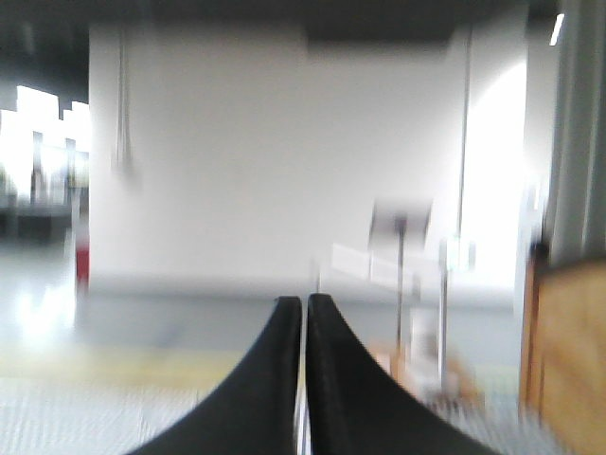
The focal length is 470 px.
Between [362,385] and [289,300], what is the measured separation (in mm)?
39

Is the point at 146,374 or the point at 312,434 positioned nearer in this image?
the point at 312,434

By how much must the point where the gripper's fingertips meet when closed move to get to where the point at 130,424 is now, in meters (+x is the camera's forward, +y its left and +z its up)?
(1.303, 0.526, -0.607)

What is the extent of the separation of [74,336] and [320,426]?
4056 millimetres

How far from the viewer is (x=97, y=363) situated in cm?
312.0

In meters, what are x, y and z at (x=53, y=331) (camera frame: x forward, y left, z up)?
(3.724, 1.983, -0.935)

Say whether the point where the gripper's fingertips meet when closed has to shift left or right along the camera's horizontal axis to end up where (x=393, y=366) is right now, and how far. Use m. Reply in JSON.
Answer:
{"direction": "right", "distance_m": 0.347}

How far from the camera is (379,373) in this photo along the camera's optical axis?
0.080 meters

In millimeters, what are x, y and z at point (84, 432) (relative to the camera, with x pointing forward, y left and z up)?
(1373, 640, -640)

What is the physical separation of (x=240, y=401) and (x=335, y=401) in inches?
0.58

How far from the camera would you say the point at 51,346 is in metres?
3.412

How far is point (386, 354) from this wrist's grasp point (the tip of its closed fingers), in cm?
196.6

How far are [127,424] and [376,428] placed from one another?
1585 millimetres

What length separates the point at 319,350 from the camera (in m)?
0.091

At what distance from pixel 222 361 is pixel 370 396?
3.283 meters

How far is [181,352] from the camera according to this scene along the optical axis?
130.89 inches

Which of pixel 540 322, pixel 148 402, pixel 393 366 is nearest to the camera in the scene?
pixel 540 322

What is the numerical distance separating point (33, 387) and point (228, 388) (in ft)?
6.304

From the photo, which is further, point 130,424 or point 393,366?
point 393,366

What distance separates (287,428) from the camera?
0.212 ft

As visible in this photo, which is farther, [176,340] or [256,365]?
[176,340]

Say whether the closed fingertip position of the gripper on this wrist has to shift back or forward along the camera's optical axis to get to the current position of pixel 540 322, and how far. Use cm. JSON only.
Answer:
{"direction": "forward", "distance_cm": 122.1}

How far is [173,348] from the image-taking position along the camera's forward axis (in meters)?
3.404

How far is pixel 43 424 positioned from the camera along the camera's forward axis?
141.6 centimetres

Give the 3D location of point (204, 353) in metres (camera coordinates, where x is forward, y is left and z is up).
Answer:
(3.309, 0.701, -0.987)

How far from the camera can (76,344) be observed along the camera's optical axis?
136.28 inches

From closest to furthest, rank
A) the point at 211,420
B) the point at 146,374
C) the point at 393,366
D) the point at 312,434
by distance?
the point at 211,420 < the point at 312,434 < the point at 393,366 < the point at 146,374
